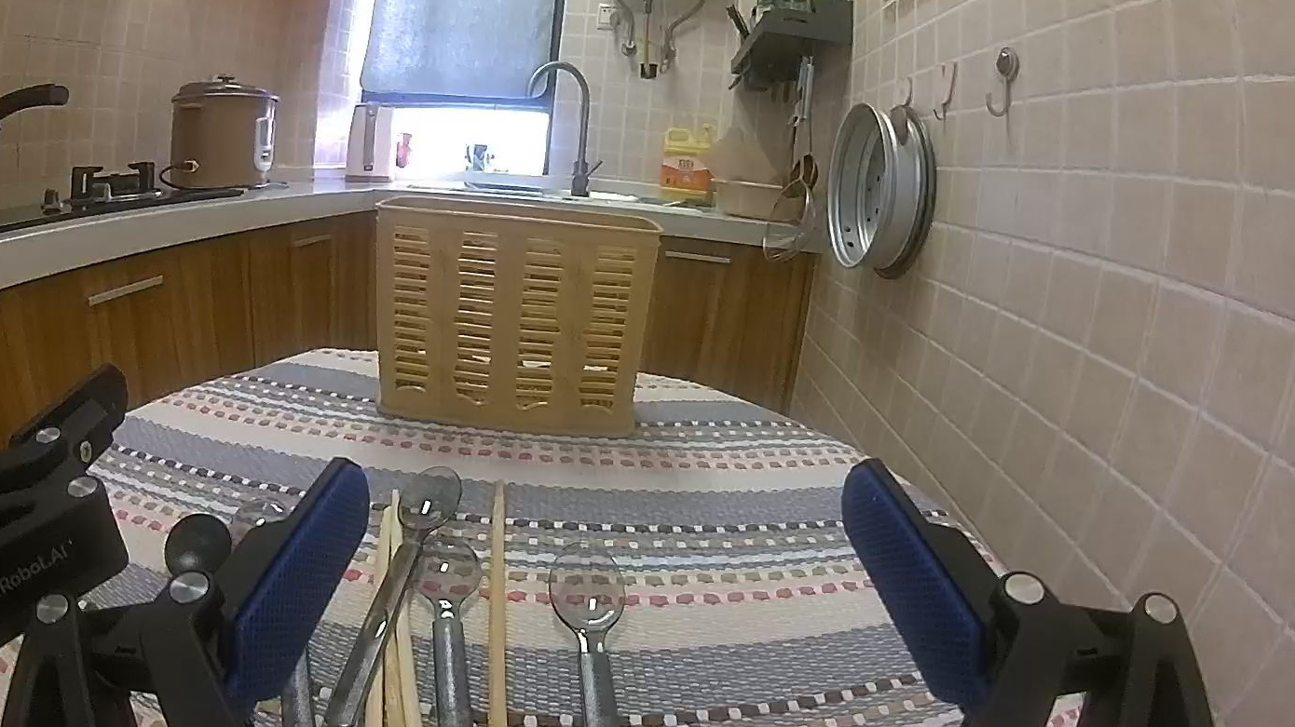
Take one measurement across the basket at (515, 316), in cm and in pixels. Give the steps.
True size ≈ 18.4 cm
Edges: (374, 297), (648, 329)
Size in pixels = √((648 − 374)² + (329 − 297)²) = 276 px
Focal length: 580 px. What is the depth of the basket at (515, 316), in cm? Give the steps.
Depth = focal length × true size / size in pixels = 580 × 18.4 / 276 = 38.7 cm
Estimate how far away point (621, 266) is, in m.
0.36
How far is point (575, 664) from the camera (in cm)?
19.9
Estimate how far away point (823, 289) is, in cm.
115.9
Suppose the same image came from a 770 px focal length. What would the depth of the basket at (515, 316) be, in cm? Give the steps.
Depth = focal length × true size / size in pixels = 770 × 18.4 / 276 = 51.3 cm
